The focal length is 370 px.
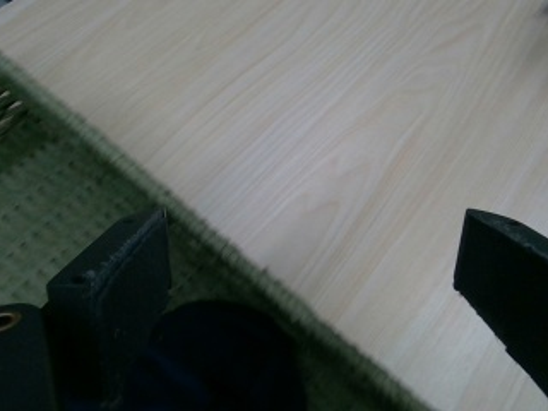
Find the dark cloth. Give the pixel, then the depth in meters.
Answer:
[218,350], 0.219 meters

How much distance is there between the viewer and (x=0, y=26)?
1.137ft

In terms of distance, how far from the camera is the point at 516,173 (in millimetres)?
279

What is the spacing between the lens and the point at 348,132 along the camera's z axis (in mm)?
294

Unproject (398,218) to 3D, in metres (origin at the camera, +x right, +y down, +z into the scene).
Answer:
(0.089, 0.009, 0.264)

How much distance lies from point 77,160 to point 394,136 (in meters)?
0.242

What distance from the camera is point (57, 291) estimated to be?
6.3 centimetres

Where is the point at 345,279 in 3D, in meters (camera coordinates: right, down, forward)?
(0.047, 0.050, 0.247)

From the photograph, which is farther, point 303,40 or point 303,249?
point 303,40

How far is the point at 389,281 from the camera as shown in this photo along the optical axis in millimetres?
246

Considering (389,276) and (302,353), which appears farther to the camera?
(389,276)

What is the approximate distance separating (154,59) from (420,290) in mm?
286

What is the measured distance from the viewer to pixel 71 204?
0.262m

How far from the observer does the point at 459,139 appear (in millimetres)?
292

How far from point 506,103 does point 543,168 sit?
0.065 meters

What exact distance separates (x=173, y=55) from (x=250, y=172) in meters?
0.138

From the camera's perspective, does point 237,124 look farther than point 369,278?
Yes

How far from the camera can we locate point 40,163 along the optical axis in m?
0.277
